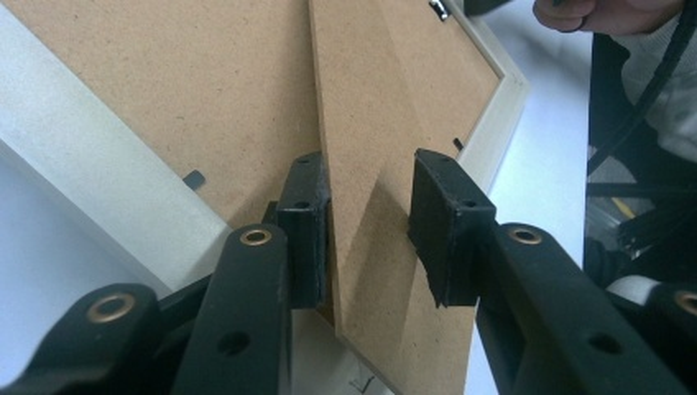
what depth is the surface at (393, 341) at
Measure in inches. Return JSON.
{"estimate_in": 3.7}
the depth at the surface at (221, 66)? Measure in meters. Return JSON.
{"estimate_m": 0.125}
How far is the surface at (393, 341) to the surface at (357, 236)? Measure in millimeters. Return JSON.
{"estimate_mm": 29}
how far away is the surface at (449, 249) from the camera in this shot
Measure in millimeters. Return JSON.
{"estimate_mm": 80}
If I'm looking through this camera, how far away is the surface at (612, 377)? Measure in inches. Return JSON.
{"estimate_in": 1.8}
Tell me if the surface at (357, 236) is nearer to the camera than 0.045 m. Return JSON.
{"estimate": false}
